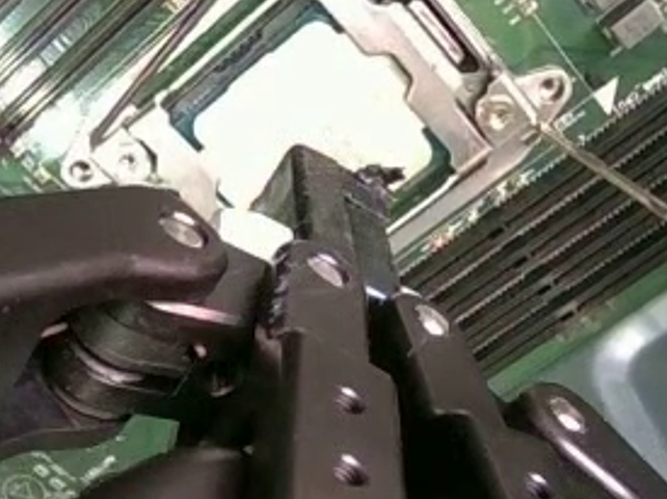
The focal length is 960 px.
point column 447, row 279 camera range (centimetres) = 24.0
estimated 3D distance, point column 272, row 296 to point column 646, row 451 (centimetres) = 13.5
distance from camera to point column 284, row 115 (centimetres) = 21.1
